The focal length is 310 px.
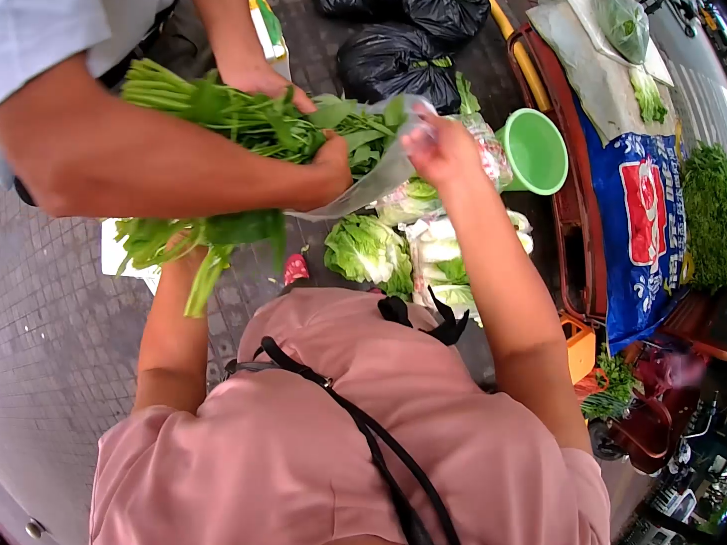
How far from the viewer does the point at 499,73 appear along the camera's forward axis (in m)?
1.201

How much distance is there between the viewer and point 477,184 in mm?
297

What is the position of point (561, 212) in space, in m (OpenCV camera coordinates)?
(0.885, -0.261, 1.136)

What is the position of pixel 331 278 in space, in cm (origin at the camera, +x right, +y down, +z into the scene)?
(-13.1, 2.5, 124.5)

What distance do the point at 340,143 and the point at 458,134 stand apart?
0.448ft

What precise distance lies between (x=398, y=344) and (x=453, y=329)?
102mm

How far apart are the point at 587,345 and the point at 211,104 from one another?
4.934 ft

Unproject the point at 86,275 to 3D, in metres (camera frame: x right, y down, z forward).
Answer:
(-1.301, 0.017, 1.003)

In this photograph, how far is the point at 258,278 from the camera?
1.159m

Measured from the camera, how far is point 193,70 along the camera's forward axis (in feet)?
1.378

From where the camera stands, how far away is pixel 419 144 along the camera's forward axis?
1.113ft

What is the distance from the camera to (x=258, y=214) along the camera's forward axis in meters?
0.302

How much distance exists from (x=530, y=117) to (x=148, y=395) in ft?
5.000

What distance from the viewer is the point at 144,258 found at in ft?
0.701

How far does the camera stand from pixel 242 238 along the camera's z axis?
287 millimetres

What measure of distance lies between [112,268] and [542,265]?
201.0cm

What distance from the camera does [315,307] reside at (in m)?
0.401
